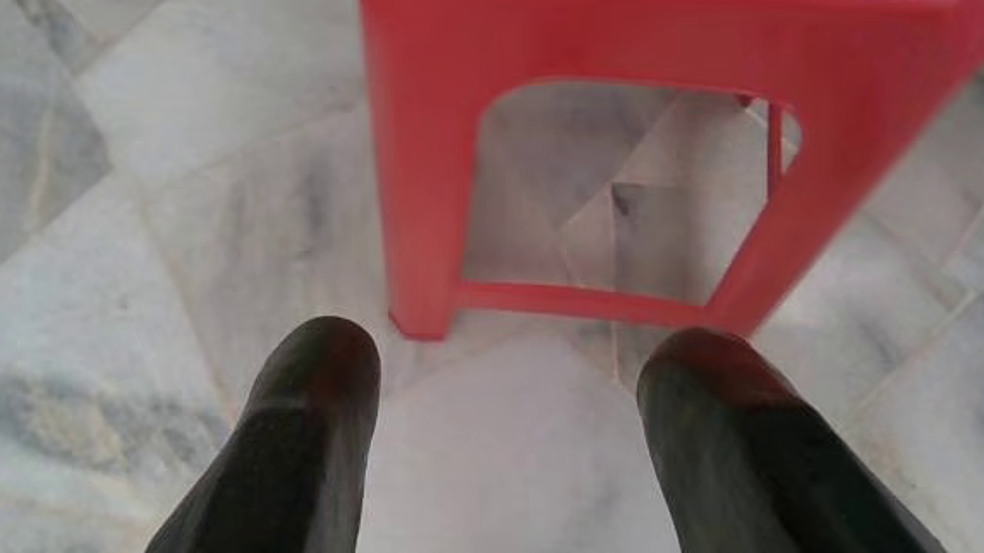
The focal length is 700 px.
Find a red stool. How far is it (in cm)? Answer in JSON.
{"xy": [787, 14], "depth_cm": 24.6}
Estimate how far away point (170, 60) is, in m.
0.781
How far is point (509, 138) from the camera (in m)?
0.725
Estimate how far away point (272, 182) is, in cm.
72.5
